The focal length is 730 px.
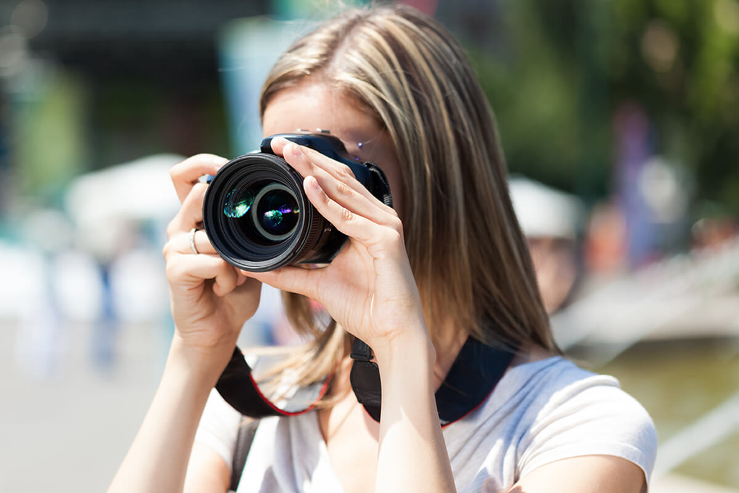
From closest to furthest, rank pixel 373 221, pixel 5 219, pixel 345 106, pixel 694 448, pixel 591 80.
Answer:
pixel 373 221, pixel 345 106, pixel 694 448, pixel 591 80, pixel 5 219

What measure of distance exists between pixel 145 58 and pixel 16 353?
1437 cm

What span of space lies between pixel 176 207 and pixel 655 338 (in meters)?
5.23

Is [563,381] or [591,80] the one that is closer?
[563,381]

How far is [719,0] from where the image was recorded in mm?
8750

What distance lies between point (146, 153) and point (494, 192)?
23.5 meters

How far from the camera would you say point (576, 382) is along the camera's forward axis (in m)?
1.30

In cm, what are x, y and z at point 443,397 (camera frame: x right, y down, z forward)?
(13, 28, 134)

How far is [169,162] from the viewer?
43.1 ft

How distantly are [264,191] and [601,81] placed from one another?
22.3 ft

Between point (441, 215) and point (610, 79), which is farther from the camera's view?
point (610, 79)

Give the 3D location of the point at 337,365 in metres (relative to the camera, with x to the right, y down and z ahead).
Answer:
(-0.07, 0.26, 1.61)

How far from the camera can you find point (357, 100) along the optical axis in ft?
4.62

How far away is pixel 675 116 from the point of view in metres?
10.6

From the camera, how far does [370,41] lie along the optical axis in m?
1.47

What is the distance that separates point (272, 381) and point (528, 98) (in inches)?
761

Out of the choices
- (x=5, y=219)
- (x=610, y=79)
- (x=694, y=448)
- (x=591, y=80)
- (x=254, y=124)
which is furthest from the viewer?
(x=5, y=219)

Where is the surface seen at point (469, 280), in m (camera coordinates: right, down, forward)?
(0.20, 0.07, 1.45)

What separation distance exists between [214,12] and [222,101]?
3.73 m

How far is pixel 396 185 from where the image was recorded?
4.69ft

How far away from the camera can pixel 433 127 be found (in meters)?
1.43

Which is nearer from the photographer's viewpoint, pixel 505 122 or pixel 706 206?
pixel 706 206

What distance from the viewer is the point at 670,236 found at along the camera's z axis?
24.0 feet
